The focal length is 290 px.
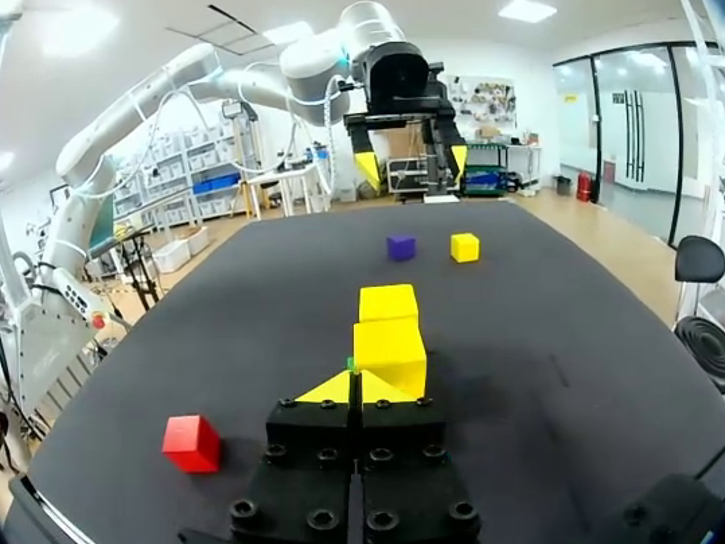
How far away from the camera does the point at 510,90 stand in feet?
11.212

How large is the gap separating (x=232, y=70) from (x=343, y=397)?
0.704 metres

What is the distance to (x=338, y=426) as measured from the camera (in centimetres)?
6.6

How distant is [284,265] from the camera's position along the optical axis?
0.423 metres

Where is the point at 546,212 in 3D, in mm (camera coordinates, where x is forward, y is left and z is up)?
(2895, -2243, 730)

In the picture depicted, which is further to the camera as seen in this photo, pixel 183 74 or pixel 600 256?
pixel 600 256

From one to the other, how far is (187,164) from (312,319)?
4.861 meters

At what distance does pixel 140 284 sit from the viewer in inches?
48.85

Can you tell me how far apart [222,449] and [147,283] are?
142.1 cm

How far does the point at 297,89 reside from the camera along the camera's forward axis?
0.399m

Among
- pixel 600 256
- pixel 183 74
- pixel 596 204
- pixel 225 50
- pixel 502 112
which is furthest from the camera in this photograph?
pixel 502 112

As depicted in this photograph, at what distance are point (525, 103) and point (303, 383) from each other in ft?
16.725

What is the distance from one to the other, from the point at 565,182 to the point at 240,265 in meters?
4.819

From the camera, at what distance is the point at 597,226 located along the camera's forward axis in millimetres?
2363

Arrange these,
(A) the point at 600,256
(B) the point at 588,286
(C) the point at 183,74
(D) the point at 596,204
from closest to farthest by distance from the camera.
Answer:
(B) the point at 588,286 → (C) the point at 183,74 → (A) the point at 600,256 → (D) the point at 596,204

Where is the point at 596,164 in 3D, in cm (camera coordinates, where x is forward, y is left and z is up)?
(298.0, -352.5, 161.6)

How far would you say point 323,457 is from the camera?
6.2 cm

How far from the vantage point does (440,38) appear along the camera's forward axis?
10.313ft

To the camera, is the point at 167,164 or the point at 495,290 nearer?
the point at 495,290

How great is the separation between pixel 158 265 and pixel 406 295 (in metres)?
3.168

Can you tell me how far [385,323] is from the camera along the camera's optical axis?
0.437ft

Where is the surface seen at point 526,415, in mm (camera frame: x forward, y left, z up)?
(154, -112, -99)

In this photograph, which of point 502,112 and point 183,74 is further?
point 502,112
